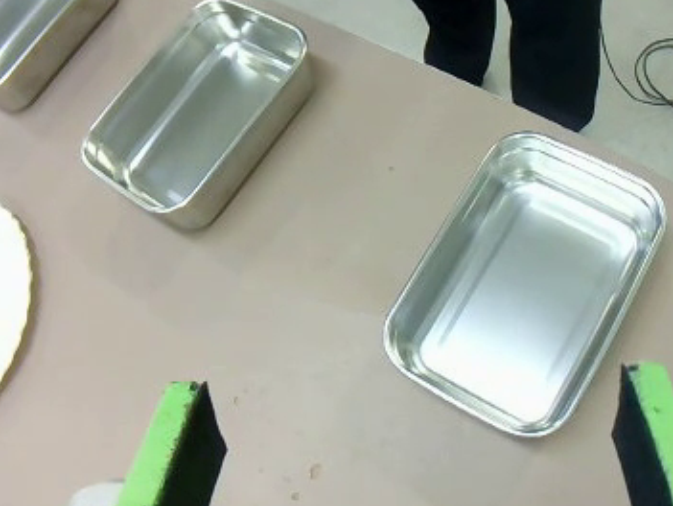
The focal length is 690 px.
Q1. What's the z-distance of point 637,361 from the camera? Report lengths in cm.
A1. 42.6

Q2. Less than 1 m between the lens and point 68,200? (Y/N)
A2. Y.

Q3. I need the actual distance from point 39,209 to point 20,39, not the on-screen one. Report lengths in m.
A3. 0.226

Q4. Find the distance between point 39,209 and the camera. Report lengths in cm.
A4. 59.5

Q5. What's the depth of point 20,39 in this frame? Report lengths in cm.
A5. 68.3

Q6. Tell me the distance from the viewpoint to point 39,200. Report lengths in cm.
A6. 59.9

